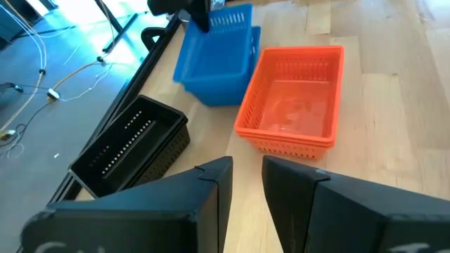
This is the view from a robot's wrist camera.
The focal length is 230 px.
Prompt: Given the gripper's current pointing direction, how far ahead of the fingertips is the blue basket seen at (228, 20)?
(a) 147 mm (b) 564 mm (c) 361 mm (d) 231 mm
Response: c

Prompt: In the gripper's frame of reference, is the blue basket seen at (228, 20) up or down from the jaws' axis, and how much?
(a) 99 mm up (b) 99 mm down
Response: a

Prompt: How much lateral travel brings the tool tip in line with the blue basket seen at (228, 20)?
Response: 8 mm left.

